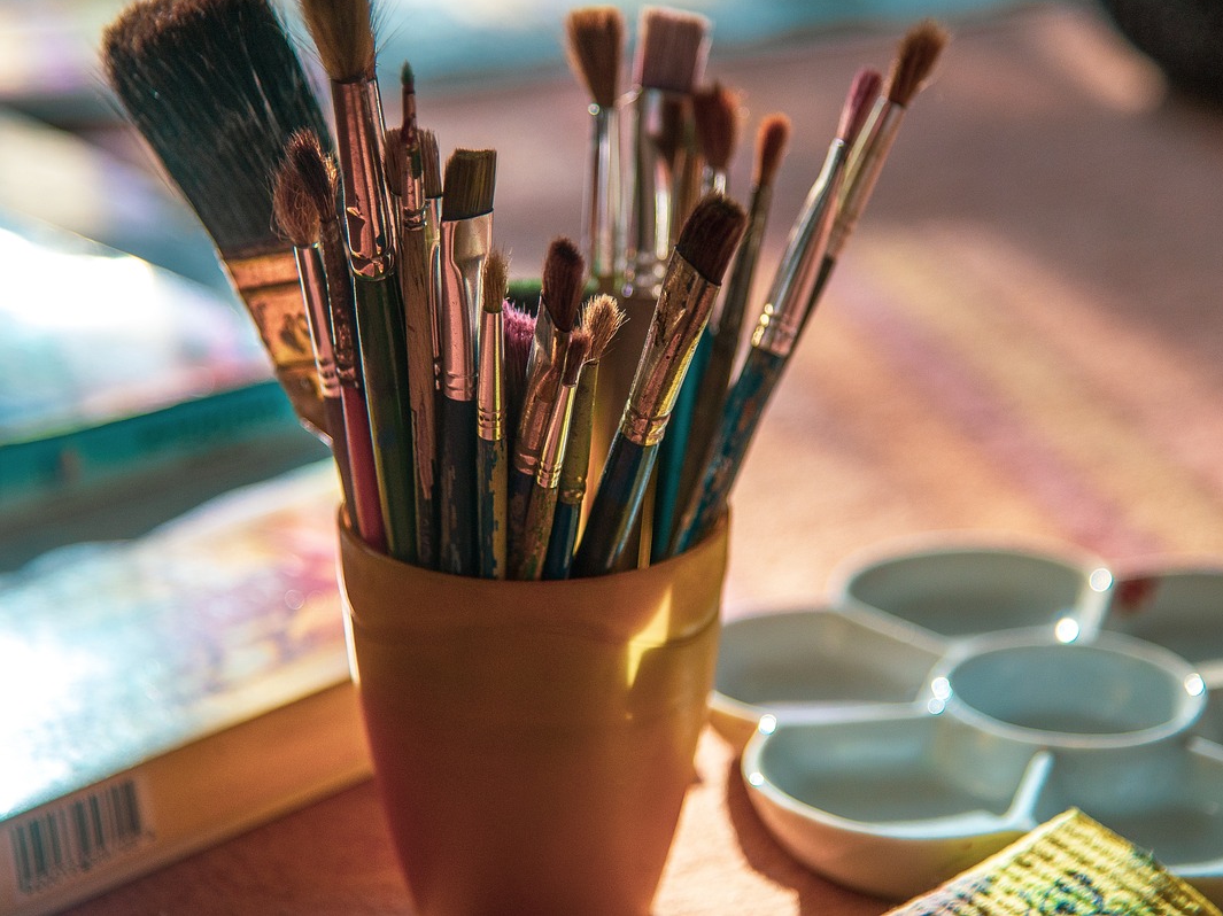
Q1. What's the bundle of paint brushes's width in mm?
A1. about 152 millimetres

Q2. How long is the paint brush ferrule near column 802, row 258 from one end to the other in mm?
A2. about 49 millimetres

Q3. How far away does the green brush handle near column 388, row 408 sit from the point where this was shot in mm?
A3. about 484 millimetres

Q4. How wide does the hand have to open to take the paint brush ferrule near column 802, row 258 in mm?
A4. about 8 millimetres

